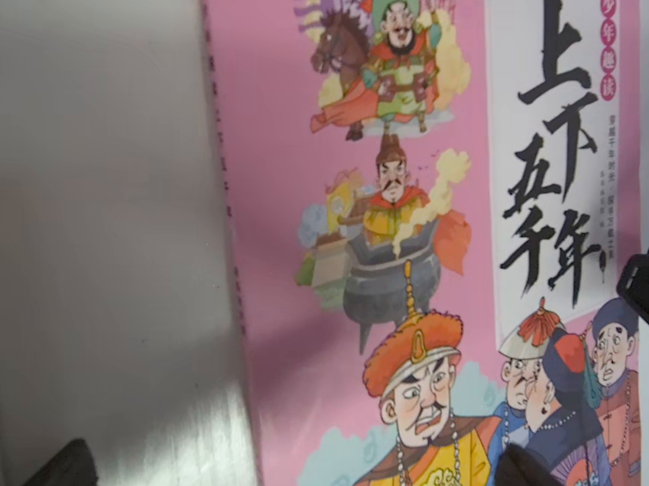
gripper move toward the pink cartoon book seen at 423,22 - 4 cm to the right, 7 cm up, 8 cm forward
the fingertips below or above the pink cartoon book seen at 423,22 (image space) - below
